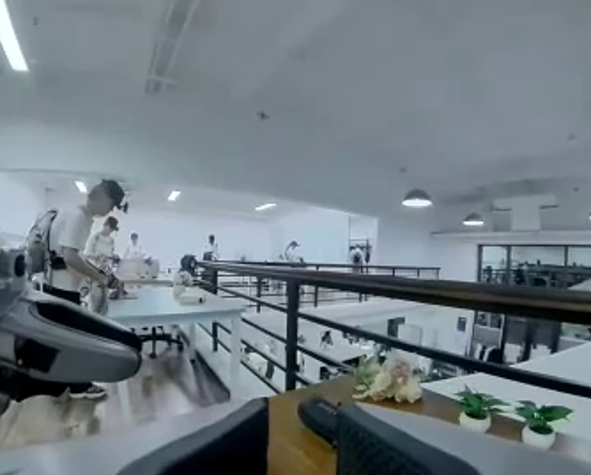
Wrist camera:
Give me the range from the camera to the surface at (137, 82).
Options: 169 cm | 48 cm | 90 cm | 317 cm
317 cm
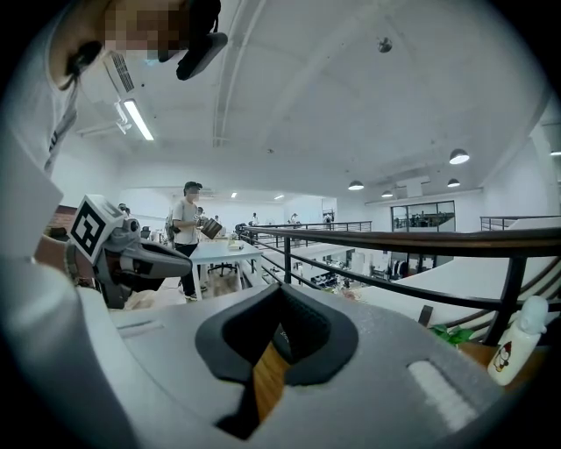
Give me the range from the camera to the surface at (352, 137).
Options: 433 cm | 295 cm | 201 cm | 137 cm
295 cm
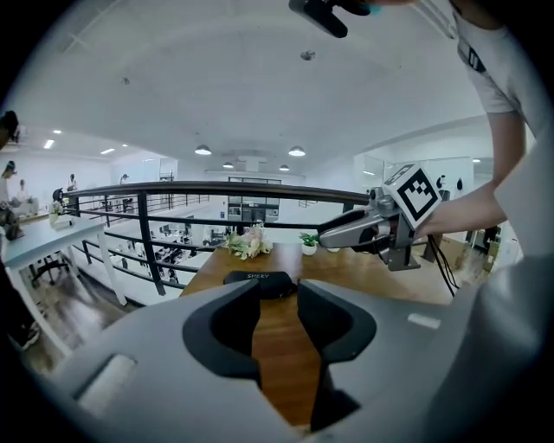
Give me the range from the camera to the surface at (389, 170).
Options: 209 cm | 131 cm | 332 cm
332 cm
